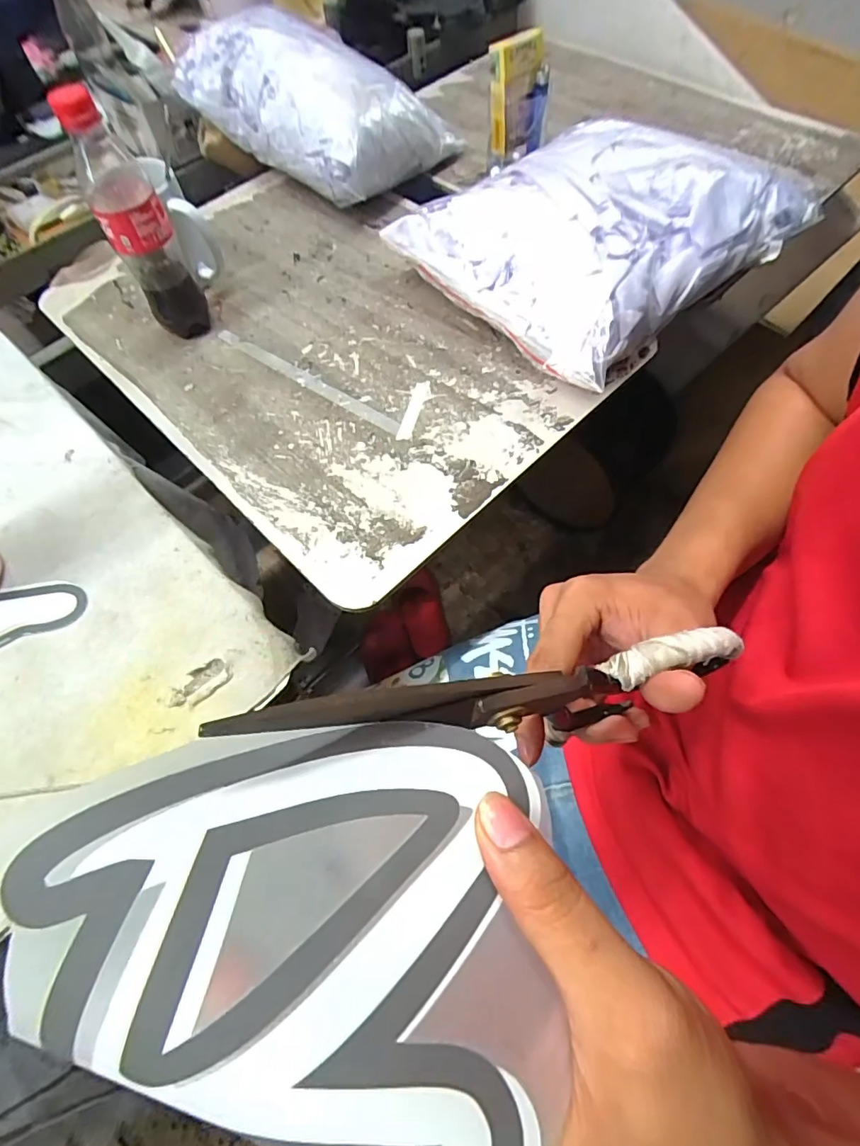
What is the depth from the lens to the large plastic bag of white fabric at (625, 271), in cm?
52.8
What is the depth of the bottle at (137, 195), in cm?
46.7
